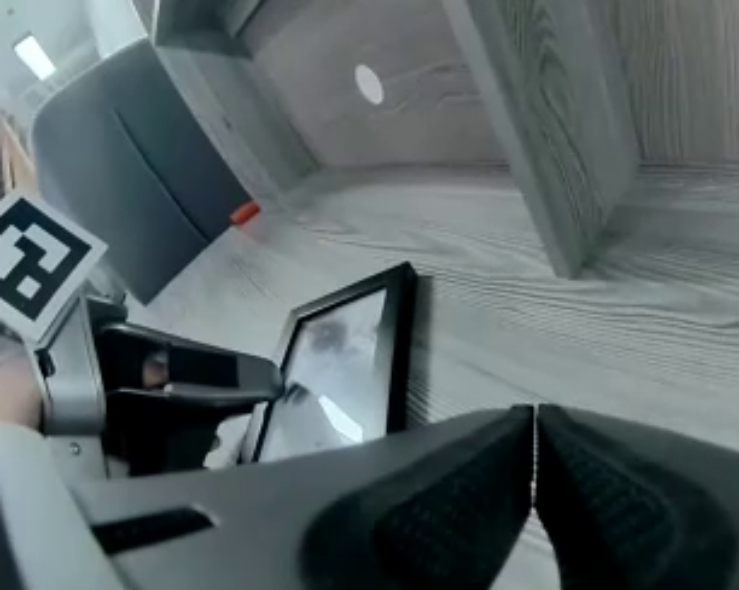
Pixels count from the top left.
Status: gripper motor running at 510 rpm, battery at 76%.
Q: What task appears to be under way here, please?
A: Handling a picture frame with a gripper
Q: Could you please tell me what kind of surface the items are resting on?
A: A grey wood-grain surface
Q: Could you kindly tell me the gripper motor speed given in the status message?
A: The gripper motor is running at 510 rpm.
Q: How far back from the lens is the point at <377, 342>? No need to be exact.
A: 23 cm
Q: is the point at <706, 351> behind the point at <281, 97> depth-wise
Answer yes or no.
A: no
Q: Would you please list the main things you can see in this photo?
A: Picture frame, grippers, black-and-white marker, dark grey panel, small red object, wooden dividers
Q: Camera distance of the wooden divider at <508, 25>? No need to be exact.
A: 12 cm
